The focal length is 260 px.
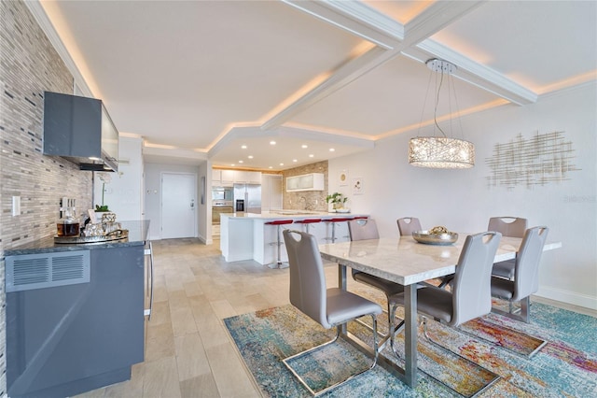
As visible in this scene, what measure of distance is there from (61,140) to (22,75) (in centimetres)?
43

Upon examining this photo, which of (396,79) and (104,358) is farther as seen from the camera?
(396,79)

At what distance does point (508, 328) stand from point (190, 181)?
7862 mm

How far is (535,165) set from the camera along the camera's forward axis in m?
3.23

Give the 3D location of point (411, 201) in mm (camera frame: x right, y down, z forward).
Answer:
(2064, 42, 4715)

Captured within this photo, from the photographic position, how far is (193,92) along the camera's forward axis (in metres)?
3.14

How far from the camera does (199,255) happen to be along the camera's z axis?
5402mm

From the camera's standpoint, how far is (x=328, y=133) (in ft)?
16.2

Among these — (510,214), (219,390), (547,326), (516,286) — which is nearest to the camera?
(219,390)

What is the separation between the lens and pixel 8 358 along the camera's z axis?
1.40 metres

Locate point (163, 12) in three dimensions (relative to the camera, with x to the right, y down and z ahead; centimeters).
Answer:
(-94, -130, 181)

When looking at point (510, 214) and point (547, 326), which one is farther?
point (510, 214)

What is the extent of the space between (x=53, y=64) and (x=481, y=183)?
194 inches

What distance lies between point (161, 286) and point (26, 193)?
2.29 metres

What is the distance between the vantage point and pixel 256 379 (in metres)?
1.72

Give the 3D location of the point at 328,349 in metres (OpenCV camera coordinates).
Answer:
(0.24, 1.21, 2.07)

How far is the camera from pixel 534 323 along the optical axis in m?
2.49

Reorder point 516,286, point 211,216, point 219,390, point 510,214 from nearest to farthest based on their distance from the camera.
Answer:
point 219,390, point 516,286, point 510,214, point 211,216

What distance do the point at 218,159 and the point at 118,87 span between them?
3.64 meters

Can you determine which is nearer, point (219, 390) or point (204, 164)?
point (219, 390)

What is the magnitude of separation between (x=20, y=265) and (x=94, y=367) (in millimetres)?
749

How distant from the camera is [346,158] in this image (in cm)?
624

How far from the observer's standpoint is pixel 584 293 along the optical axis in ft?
9.45
